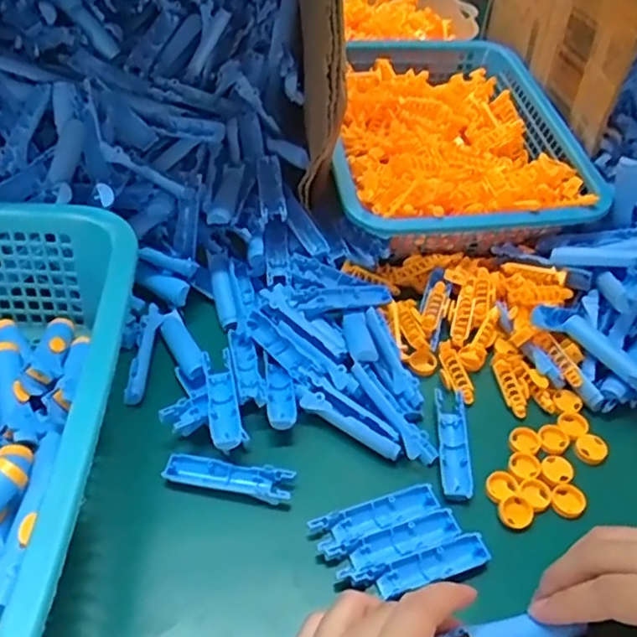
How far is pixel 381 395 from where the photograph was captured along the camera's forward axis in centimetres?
42.9

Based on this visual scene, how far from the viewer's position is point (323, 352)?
1.452ft

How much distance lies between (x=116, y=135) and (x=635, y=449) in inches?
17.84

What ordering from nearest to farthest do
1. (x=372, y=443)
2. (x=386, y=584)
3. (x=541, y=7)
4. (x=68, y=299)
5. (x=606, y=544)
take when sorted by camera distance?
(x=606, y=544) < (x=386, y=584) < (x=372, y=443) < (x=68, y=299) < (x=541, y=7)

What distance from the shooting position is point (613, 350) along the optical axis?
0.447m

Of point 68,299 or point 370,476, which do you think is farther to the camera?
point 68,299

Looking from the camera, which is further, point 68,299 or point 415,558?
point 68,299

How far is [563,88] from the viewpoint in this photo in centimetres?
58.5

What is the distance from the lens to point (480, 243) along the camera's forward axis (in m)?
0.537

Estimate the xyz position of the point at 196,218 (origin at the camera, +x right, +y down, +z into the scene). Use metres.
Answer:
(-0.093, -0.077, 0.499)

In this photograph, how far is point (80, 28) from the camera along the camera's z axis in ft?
1.752

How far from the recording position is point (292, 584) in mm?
359

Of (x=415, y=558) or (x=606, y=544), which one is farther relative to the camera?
(x=415, y=558)

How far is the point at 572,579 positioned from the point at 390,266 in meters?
0.271

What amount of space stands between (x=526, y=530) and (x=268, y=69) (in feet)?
1.375

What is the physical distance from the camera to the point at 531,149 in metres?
0.600

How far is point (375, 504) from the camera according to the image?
38.9 centimetres

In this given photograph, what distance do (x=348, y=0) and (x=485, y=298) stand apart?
1.512ft

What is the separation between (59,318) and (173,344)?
8.2cm

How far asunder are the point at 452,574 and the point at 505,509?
0.182 feet

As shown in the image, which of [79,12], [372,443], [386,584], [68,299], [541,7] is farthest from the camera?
[541,7]

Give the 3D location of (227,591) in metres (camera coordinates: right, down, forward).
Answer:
(-0.050, 0.149, 0.356)

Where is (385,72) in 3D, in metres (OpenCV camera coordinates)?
(0.066, -0.242, 0.644)
